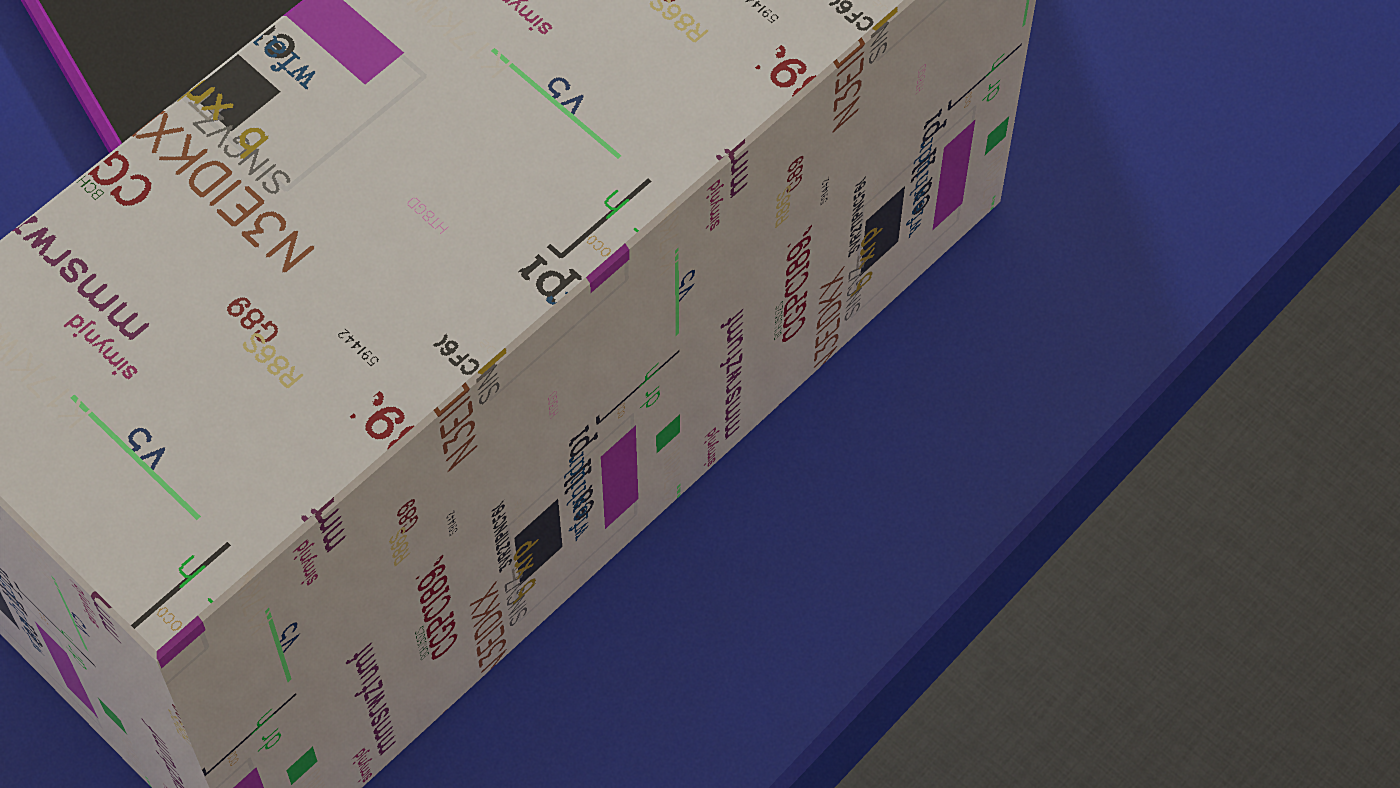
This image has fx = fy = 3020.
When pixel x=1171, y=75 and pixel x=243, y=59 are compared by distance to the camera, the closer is pixel x=243, y=59.
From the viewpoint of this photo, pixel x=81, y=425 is forty centimetres away.
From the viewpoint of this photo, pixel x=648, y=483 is forty-eight centimetres away.
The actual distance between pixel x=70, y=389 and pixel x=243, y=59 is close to six centimetres.
